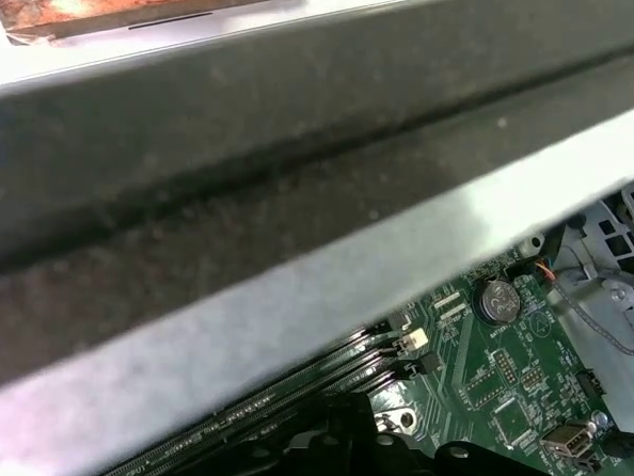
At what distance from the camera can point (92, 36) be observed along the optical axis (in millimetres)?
207

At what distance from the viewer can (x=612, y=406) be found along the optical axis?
0.216 m

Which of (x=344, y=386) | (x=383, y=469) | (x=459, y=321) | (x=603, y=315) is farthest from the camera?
(x=603, y=315)

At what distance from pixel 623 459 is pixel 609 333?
64mm

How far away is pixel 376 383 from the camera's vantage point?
17.4 cm

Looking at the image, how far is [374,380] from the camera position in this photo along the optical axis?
0.570 ft

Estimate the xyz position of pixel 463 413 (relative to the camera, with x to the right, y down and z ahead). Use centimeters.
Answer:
(6.3, 7.6, 17.9)

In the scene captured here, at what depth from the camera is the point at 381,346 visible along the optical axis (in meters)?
0.176

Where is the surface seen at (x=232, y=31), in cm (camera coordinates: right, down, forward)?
(-4.6, -11.2, 22.9)

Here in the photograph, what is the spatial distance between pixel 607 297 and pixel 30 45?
325 millimetres

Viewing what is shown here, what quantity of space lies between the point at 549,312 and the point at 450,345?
6.0 centimetres

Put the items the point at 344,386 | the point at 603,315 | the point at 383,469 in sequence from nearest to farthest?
the point at 383,469 < the point at 344,386 < the point at 603,315

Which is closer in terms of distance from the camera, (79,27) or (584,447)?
(584,447)

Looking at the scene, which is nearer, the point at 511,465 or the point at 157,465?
the point at 511,465

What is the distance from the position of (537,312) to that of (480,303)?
36mm

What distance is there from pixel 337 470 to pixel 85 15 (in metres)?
0.223

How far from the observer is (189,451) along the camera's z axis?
149 millimetres

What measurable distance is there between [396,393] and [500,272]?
80 mm

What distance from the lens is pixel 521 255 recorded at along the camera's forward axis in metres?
0.207

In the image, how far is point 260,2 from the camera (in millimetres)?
238

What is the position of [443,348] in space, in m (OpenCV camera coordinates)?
(0.056, 0.049, 0.186)

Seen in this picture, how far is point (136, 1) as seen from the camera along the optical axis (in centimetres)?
20.9

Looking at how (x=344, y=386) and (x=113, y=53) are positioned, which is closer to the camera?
(x=344, y=386)
